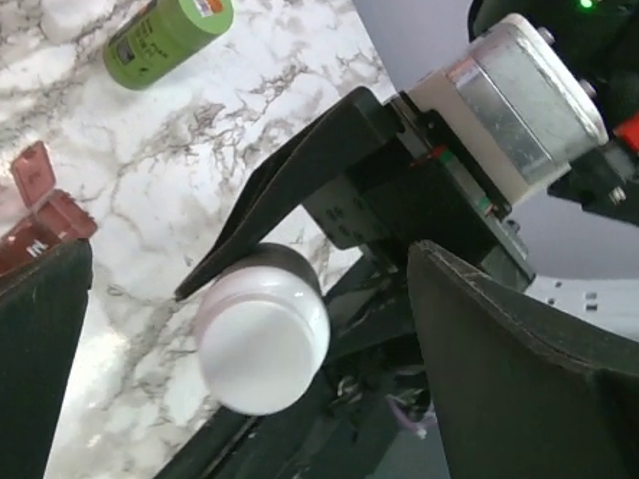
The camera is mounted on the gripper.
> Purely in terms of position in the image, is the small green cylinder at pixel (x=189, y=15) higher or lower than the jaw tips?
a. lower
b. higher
b
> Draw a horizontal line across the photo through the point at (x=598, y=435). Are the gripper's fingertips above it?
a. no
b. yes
b
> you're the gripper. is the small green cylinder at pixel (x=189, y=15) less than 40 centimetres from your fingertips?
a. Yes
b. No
a
